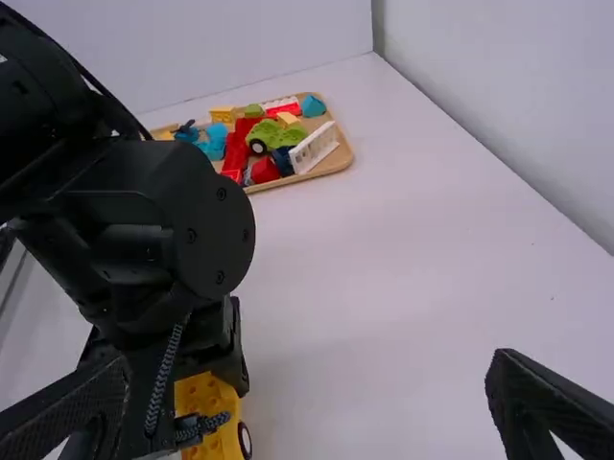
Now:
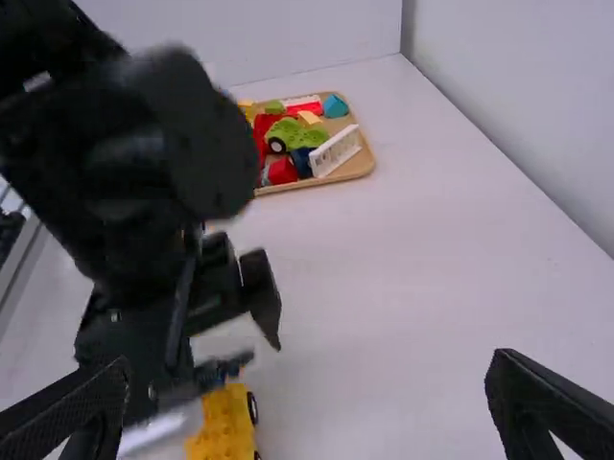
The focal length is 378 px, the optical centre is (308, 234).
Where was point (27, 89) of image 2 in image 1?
moved
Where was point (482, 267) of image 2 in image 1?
[459, 246]
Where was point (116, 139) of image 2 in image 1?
moved
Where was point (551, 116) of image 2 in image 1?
[516, 100]
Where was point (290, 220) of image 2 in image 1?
[274, 217]
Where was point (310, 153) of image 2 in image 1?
[290, 151]
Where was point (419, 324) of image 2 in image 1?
[402, 303]
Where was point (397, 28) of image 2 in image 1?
[368, 27]
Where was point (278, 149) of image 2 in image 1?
[259, 150]
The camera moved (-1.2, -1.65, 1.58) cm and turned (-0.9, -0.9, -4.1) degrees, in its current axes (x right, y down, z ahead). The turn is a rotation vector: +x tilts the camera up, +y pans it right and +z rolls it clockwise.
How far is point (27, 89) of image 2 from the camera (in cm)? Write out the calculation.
Same point in image 1: it moved, so can't triangulate
Depth ≈ 15.7 cm
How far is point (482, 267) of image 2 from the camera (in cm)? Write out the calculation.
Same point in image 1: (459, 246)
Lens distortion: small
Without the rotation = (459, 246) rotated by (0.9, 0.9, 4.1) degrees = (465, 251)
Parallax in x = 465 - 482 = -17 px
Pixels from centre = 465 - 308 = 157 px
Depth = (focal length * move right - pixels from centre * move ahead) / parallax = (378 * (-1.2) - 157 * 1.58) / (-17) = (-453.6 - 248.06) / (-17) = -701.66 / (-17) = 41.3 cm
